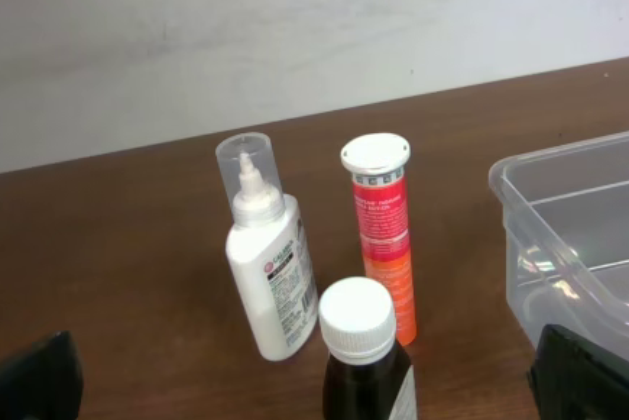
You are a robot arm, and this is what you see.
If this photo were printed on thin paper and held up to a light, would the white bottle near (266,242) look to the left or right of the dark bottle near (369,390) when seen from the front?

left

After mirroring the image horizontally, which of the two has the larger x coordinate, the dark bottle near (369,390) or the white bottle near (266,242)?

the white bottle

